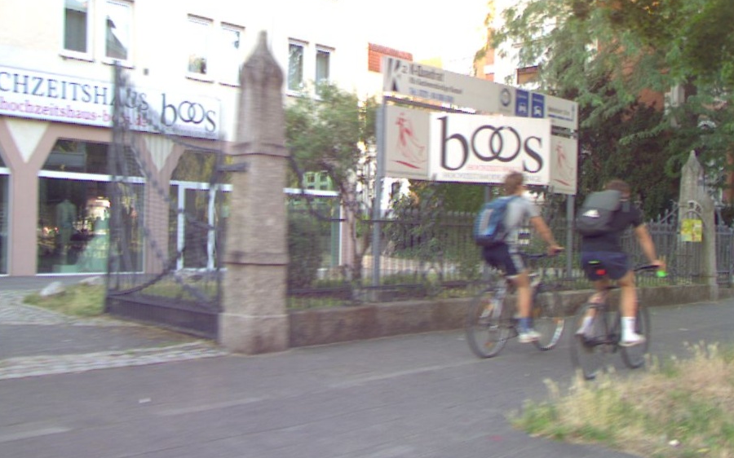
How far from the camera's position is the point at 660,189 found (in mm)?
27758

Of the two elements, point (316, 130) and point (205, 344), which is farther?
point (316, 130)

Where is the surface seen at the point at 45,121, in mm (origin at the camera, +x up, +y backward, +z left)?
(2308, -17366, 7206)

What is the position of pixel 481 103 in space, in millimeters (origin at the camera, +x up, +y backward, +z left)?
(1939, -13417, -1799)

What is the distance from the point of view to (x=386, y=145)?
38.2 feet

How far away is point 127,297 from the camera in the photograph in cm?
965

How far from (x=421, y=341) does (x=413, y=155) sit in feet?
12.9

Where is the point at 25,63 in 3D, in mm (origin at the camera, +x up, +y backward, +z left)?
(3518, -17031, 7513)

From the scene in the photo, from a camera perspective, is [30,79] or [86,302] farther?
[30,79]

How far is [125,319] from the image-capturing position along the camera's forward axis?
934 centimetres

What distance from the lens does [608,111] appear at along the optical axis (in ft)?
91.8

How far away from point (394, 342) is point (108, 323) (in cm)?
325

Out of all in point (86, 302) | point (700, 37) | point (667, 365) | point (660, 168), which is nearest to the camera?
point (667, 365)

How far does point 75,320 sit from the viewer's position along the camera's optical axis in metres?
9.15

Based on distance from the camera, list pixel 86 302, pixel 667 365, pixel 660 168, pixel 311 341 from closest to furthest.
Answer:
pixel 667 365, pixel 311 341, pixel 86 302, pixel 660 168

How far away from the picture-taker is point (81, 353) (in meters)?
7.05

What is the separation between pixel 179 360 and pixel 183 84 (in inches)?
561

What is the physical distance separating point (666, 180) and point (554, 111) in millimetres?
13795

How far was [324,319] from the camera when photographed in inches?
342

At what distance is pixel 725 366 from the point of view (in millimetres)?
7521

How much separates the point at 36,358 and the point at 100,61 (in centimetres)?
1325

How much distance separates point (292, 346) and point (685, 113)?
21393 millimetres

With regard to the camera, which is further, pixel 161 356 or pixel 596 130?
pixel 596 130
